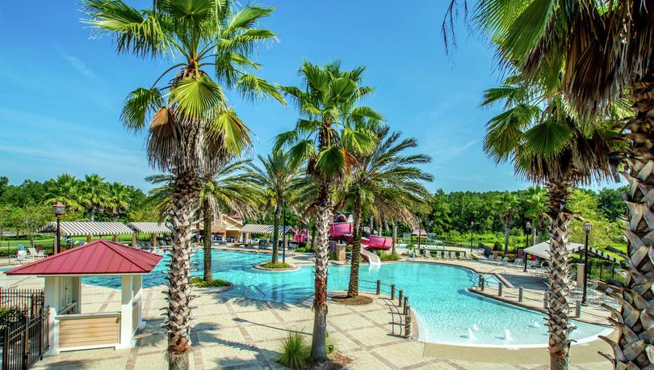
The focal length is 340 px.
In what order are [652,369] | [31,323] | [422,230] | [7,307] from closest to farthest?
1. [652,369]
2. [31,323]
3. [7,307]
4. [422,230]

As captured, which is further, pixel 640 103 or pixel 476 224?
pixel 476 224

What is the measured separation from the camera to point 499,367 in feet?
30.4

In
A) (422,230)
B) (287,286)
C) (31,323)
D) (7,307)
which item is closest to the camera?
(31,323)

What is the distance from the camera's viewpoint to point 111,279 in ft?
77.0

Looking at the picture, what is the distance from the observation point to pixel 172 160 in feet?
22.6

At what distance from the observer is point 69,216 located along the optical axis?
36438mm

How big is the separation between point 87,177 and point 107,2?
4571 cm

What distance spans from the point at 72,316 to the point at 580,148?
43.5 feet

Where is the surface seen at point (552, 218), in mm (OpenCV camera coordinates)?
(4641, 689, 6980)

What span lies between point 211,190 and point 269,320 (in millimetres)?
8974

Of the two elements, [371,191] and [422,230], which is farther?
[422,230]

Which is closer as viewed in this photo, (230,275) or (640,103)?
(640,103)

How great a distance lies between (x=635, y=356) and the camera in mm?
2945

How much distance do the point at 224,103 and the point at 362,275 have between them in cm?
2042

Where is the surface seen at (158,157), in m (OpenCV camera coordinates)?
(-3.46, -0.56, 6.98)

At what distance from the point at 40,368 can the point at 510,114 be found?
12.4 m

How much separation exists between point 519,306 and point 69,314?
17.9 m

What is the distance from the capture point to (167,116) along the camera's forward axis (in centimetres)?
664

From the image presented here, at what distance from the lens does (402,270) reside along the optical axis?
28.3m

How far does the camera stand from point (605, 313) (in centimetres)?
1516

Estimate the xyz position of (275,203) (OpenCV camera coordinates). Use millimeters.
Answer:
(-4031, 1492, 26688)

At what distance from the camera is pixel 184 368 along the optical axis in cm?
654
